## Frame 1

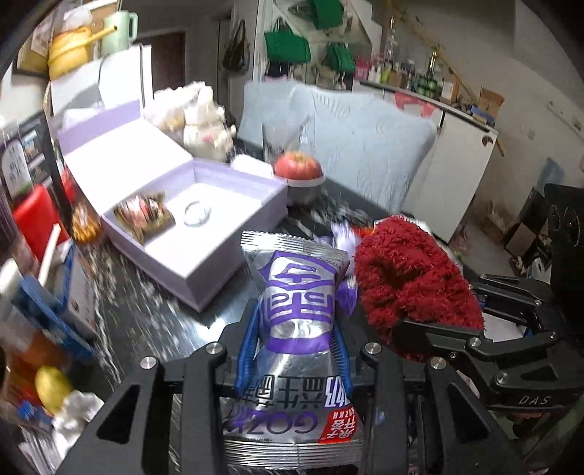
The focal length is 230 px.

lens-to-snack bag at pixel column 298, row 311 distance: 0.092m
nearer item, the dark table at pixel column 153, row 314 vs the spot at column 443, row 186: the dark table at pixel column 153, row 314
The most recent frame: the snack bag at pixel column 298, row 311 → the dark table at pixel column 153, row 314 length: 0.215m
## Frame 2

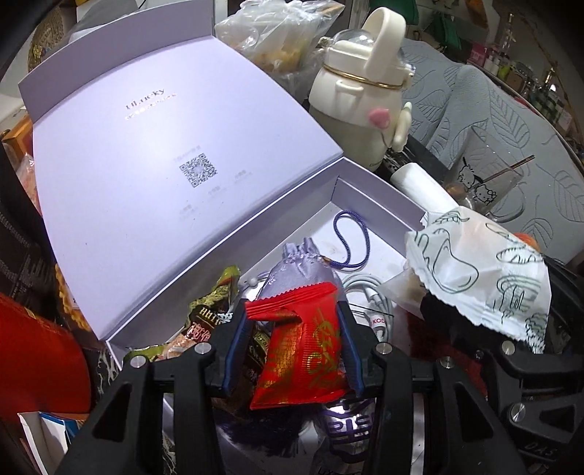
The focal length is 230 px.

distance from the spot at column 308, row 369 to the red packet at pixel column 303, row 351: 0.008m
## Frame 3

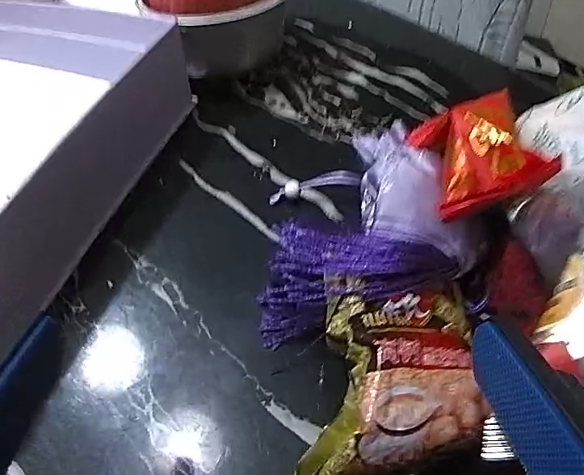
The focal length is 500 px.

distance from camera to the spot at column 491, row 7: 0.396m
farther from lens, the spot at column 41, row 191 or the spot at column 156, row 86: the spot at column 156, row 86
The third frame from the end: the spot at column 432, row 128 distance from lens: 0.392m
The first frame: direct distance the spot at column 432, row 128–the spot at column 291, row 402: 0.571m
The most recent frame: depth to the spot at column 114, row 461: 0.168m
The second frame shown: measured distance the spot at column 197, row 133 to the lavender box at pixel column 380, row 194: 0.150m
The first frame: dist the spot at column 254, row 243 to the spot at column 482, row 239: 2.490m
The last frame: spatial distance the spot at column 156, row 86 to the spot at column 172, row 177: 0.048m
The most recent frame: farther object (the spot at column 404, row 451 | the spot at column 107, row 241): the spot at column 107, row 241
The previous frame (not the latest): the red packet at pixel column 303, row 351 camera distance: 0.085m
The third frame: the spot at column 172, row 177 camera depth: 0.249m
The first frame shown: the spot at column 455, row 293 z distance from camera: 0.105m
